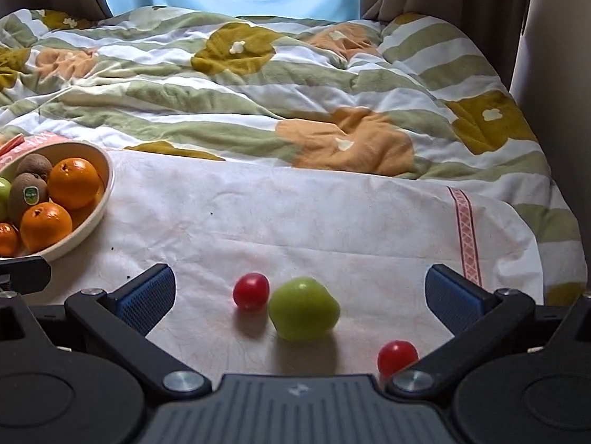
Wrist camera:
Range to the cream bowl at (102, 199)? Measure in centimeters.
I'd estimate 38.3 centimeters.
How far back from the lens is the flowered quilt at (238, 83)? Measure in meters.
The flowered quilt at (238, 83) sits about 0.969 meters away.
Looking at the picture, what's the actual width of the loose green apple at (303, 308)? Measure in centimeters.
roughly 5.2 centimeters
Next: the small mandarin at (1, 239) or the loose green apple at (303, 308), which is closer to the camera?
The loose green apple is nearer the lens.
